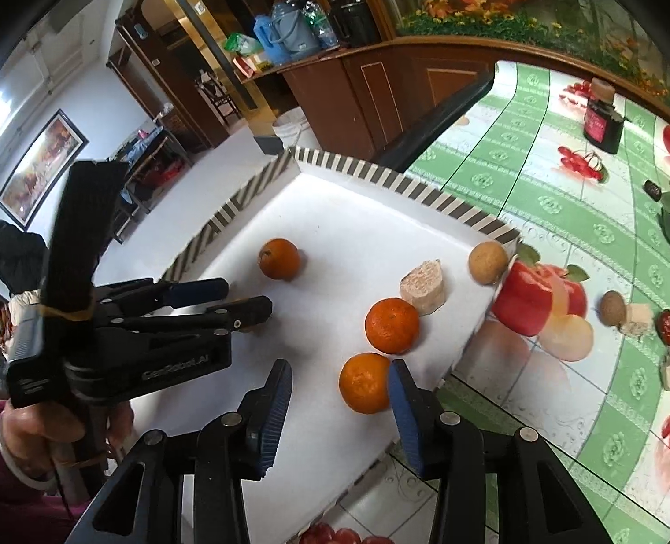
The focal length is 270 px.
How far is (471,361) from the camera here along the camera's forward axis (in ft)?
0.473

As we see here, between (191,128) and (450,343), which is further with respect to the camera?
(191,128)

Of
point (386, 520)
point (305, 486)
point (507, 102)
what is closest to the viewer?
point (386, 520)

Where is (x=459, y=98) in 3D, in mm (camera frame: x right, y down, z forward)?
(184, -267, 316)

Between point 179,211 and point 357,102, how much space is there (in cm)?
198.5

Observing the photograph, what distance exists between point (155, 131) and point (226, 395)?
3658mm

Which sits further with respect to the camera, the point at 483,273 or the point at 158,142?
the point at 158,142

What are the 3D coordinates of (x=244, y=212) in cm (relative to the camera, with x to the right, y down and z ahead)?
(-8.8, -5.9, 25.1)

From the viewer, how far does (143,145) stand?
2.431m

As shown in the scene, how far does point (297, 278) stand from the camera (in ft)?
0.686

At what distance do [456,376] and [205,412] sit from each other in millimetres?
183

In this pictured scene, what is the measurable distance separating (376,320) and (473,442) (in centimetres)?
9.6

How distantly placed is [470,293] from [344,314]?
0.087 m

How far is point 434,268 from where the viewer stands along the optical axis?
0.534 feet

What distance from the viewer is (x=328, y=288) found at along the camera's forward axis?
0.644ft

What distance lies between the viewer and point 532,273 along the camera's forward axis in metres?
0.157

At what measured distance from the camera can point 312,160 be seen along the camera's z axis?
0.810 feet

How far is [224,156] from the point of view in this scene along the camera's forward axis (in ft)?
8.594

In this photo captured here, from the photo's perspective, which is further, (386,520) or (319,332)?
(319,332)

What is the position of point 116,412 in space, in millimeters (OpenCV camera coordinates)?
(-126, 76, 102)

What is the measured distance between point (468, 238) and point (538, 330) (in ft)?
0.264

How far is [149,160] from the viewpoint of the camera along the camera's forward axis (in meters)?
2.734

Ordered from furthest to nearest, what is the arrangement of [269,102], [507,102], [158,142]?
[158,142], [269,102], [507,102]
